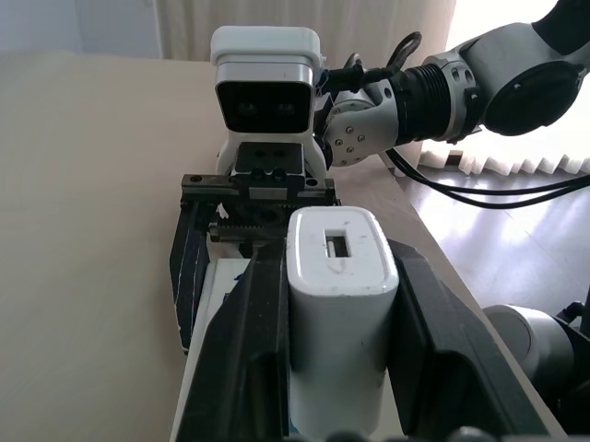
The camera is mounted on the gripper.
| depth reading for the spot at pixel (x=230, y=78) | 15 centimeters |
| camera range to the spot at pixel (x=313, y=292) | 7 centimeters |
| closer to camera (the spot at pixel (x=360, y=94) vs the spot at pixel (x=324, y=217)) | the spot at pixel (x=324, y=217) |
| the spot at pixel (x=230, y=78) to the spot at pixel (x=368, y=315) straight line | 12 centimeters |
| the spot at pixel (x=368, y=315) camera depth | 7 centimeters |
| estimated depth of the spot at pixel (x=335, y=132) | 26 centimeters |
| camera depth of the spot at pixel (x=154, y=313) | 18 centimeters |
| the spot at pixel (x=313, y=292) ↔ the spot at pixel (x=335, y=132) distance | 21 centimeters |
